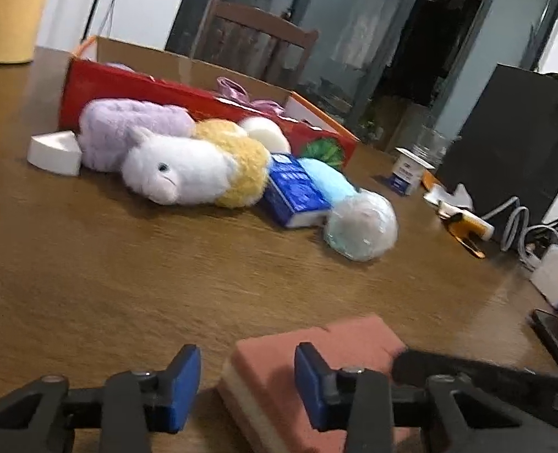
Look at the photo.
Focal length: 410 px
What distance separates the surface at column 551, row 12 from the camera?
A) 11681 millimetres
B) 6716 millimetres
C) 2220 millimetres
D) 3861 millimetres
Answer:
C
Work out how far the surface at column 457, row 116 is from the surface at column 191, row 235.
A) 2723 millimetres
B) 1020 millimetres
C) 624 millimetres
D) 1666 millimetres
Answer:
A
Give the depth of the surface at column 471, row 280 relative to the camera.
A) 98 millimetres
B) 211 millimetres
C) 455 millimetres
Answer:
C
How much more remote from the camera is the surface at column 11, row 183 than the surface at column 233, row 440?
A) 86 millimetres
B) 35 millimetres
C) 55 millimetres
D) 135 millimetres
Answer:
A
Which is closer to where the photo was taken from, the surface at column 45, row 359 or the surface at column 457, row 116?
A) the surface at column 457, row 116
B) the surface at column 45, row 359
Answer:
B
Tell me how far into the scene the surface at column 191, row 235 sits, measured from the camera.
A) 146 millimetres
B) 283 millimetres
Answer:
B
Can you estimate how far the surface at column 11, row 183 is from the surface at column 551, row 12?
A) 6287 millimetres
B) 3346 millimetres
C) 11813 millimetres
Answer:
B
